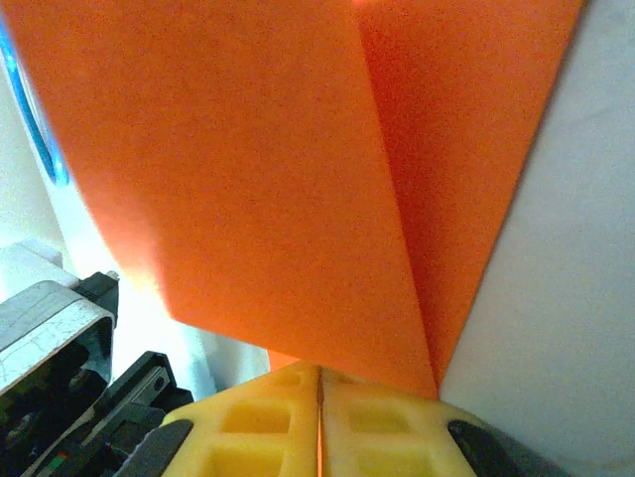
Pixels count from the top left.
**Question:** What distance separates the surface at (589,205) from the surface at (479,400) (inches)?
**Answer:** 1.4 inches

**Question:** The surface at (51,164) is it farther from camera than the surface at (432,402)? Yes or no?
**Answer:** yes

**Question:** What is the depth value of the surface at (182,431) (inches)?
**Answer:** 2.4 inches

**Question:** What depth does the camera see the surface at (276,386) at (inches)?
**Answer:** 3.0 inches

